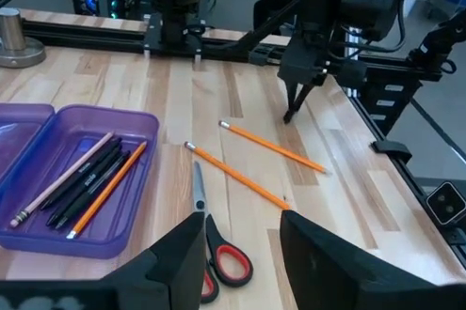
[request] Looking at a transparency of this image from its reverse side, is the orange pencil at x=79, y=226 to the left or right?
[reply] Right.
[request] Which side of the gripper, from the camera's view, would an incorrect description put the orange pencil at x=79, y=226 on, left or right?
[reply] Right.
